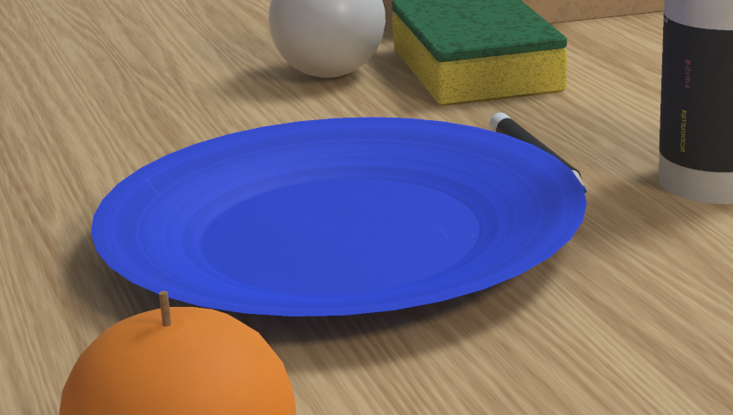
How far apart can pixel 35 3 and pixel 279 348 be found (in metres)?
0.558

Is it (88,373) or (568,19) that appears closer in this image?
(88,373)

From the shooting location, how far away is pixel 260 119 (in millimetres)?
758

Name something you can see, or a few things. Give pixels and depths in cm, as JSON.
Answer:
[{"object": "sponge", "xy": [479, 49], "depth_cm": 75.3}]

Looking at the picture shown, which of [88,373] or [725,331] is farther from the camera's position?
[725,331]

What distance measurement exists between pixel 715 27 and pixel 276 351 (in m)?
0.233

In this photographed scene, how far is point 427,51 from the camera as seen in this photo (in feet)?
2.543

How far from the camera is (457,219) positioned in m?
0.616

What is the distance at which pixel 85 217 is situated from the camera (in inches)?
25.55

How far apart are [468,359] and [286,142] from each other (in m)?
0.207

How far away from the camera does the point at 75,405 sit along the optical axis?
401mm

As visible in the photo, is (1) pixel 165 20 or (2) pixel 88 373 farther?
(1) pixel 165 20

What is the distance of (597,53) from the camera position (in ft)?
2.739

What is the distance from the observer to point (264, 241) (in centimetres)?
60.5

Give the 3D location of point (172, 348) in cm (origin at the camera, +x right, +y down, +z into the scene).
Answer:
(-5.5, 4.0, 39.9)

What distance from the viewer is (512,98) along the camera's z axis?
2.525ft

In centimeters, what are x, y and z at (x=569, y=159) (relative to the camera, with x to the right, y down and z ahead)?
(9.8, -2.3, 68.4)

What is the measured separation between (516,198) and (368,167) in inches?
3.32
